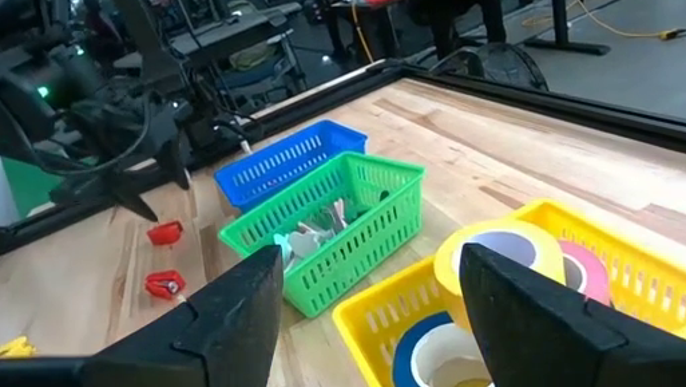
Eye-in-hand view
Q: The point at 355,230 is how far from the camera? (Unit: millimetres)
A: 316
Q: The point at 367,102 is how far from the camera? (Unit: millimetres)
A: 730
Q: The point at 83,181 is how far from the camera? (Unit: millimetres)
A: 425
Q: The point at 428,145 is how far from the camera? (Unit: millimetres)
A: 521
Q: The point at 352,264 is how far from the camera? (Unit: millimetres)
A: 324
